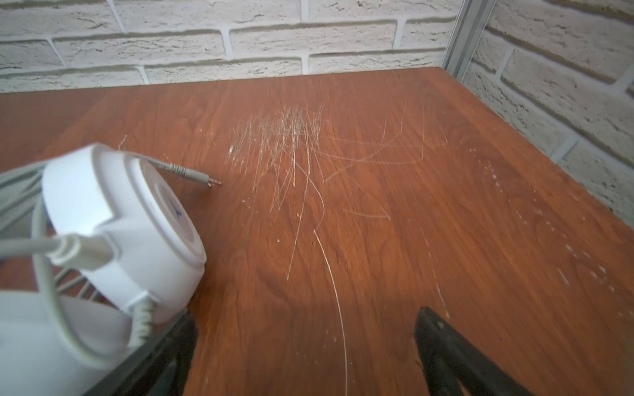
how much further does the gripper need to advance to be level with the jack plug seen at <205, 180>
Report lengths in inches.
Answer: 5 in from the fingertips.
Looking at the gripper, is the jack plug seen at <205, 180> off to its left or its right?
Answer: Confirmed: left.
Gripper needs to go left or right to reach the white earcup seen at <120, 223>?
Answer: Looks like left.
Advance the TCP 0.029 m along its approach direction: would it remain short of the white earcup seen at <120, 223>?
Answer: Nope
